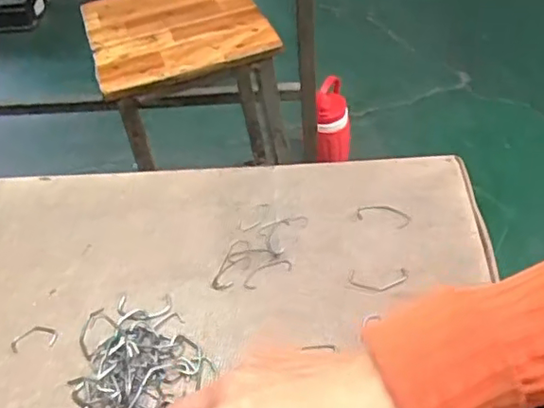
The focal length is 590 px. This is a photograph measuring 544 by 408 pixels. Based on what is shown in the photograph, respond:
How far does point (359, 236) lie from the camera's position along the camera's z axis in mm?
444

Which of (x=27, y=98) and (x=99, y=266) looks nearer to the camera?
(x=99, y=266)

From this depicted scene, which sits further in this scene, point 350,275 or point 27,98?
point 27,98

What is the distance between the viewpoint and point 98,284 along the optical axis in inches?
17.07

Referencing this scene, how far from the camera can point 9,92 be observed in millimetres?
2104

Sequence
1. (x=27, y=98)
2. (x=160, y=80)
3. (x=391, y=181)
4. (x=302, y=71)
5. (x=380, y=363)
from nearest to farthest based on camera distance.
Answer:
(x=380, y=363), (x=391, y=181), (x=160, y=80), (x=302, y=71), (x=27, y=98)

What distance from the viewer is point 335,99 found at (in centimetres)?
151.4

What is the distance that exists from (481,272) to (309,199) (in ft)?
0.47

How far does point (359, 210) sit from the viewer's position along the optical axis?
461mm

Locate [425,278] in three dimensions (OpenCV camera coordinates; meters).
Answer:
(0.108, 0.053, 0.410)

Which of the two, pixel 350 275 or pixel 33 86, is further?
pixel 33 86

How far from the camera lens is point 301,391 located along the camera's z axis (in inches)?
10.48

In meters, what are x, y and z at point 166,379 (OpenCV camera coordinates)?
(-0.067, 0.112, 0.375)

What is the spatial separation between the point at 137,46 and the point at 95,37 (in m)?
0.07

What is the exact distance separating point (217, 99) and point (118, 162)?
1.886 ft

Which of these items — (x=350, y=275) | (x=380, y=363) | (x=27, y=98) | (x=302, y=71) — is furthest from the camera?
(x=27, y=98)

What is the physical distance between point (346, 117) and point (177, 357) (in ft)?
3.99

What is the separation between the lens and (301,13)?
1.03m

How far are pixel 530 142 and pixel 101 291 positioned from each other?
1.55m

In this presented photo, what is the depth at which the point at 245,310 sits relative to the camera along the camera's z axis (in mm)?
407

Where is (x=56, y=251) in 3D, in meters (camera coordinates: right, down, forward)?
(-0.167, 0.037, 0.459)

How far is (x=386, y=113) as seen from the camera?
5.894ft

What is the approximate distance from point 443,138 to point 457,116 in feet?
0.28
